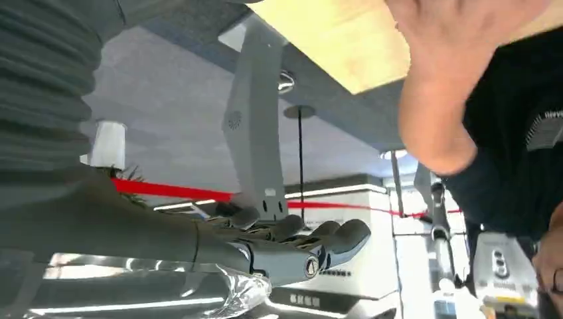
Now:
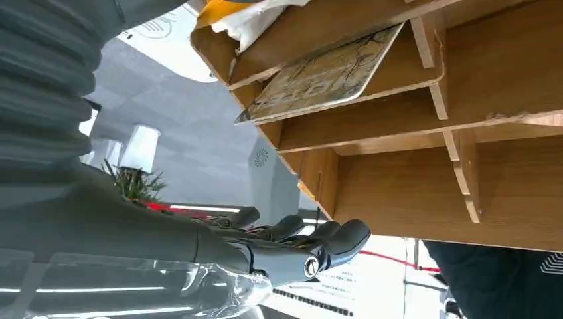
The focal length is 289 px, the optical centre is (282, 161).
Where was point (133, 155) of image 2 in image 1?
[101, 152]
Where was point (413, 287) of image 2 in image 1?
[402, 238]
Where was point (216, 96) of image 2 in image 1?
[178, 74]
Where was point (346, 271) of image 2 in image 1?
hidden
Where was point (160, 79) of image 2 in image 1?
[115, 64]
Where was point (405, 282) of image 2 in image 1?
[393, 235]
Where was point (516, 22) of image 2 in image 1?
out of view
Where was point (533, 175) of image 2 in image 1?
out of view
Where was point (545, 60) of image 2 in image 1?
out of view
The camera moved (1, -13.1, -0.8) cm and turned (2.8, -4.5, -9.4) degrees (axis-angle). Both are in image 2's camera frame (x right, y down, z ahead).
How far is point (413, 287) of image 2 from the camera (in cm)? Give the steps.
Same point in image 1: (402, 238)
Lens distortion: small
Without the rotation = (402, 238) rotated by (-2.8, 4.5, 9.4) degrees = (415, 278)
Shift in y = 278 - 287 = -9 px, too small to triangulate
Estimated depth: about 491.1 cm
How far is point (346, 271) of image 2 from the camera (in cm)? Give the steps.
Same point in image 1: hidden, so can't triangulate
Estimated depth: about 501.9 cm
